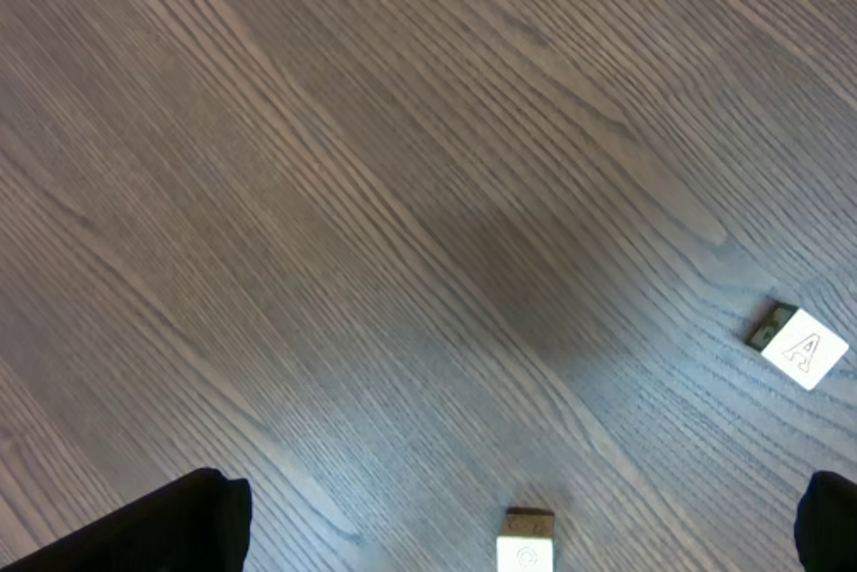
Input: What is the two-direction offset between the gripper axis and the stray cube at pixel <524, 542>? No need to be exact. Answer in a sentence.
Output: The sideways and vertical offset from the gripper's axis to the stray cube at pixel <524, 542> is 1 cm right and 18 cm down.
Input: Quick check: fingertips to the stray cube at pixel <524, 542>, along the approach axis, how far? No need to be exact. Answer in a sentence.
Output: Moving straight along its axis, the tool tip reaches the level of the stray cube at pixel <524, 542> after 14 cm.
